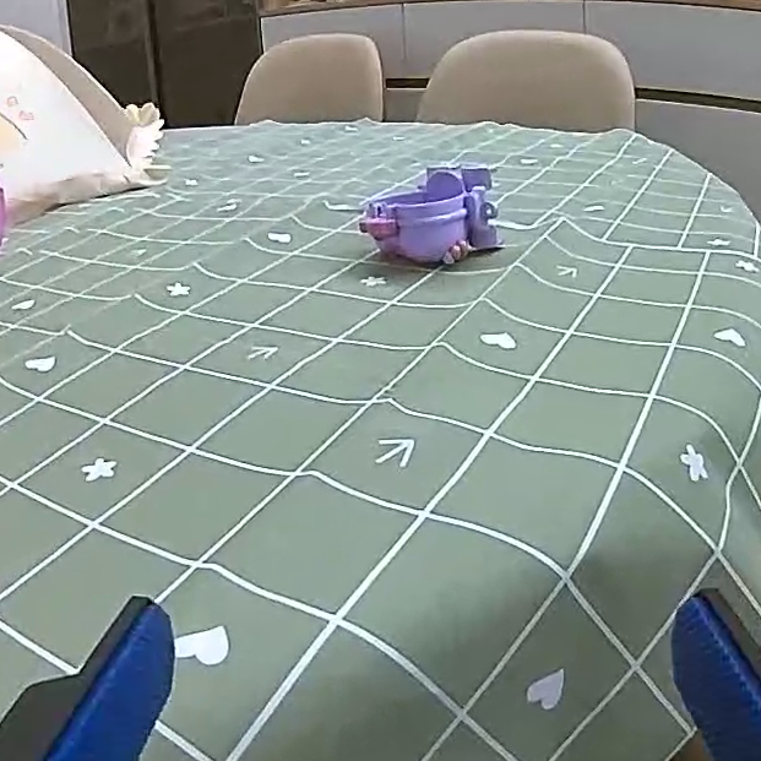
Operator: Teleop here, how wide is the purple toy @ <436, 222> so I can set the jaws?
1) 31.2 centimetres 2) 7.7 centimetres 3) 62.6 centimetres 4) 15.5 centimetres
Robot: 2) 7.7 centimetres
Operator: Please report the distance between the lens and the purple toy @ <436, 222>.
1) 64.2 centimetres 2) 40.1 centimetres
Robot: 2) 40.1 centimetres
